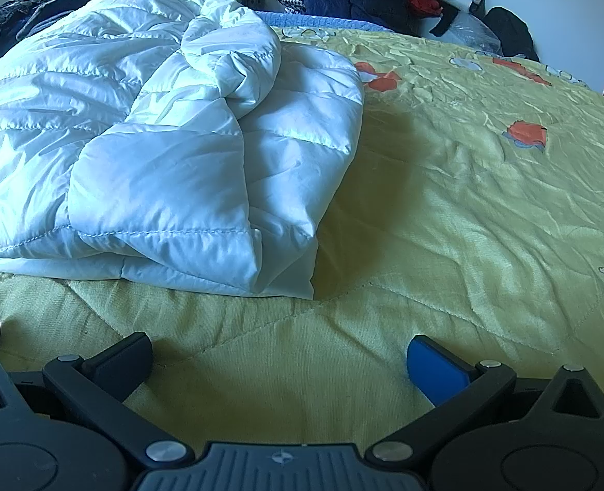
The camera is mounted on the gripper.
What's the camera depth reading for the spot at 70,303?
154 millimeters

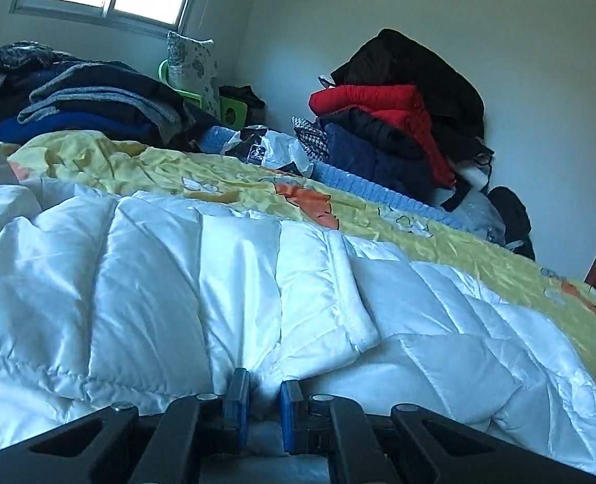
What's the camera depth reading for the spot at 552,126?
1683 millimeters

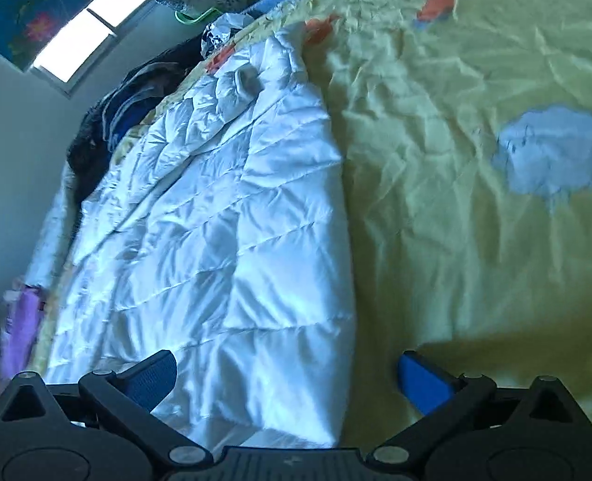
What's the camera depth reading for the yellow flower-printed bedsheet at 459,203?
152 millimeters

